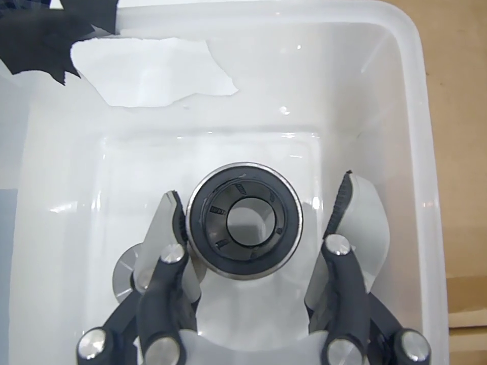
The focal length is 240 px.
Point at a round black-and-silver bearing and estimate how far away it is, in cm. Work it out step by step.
Pixel: (217, 237)
Edges: (244, 162), (244, 280)
Size in pixels = 280 - 162 = 118 px
Real size ≈ 5.1 cm
Depth = focal length × real size / size in pixels = 240 × 5.1 / 118 = 10.4 cm
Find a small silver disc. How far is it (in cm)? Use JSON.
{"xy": [123, 277], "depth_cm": 12.4}
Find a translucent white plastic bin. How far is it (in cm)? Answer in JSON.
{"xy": [420, 146], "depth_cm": 8.3}
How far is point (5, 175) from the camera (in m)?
0.18
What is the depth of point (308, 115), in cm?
16.6
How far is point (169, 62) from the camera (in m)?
0.11
